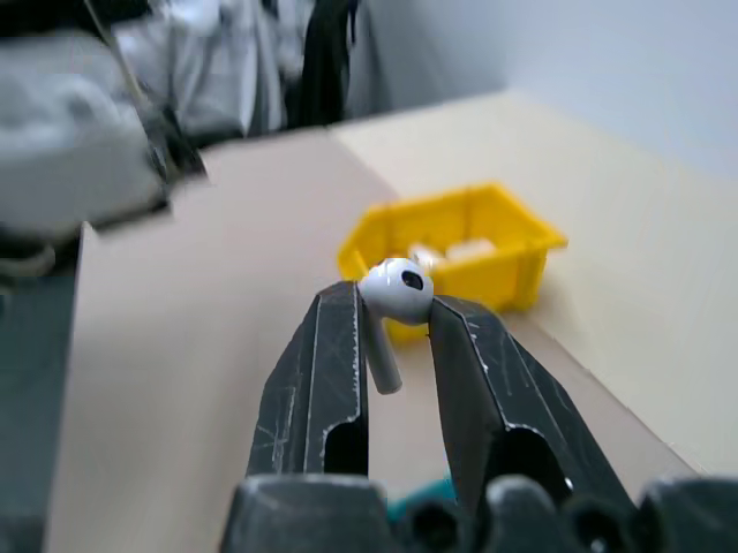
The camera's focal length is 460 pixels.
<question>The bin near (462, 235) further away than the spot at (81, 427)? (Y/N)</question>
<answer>Y.</answer>
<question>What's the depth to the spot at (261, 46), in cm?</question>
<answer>Roughly 116.7 cm.</answer>
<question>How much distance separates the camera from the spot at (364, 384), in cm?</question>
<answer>Roughly 6.2 cm.</answer>
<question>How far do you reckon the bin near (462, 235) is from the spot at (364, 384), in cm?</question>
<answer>Roughly 40.4 cm.</answer>
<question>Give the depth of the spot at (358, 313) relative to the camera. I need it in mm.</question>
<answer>Roughly 78 mm.</answer>
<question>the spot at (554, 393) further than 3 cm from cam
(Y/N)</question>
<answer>Y.</answer>
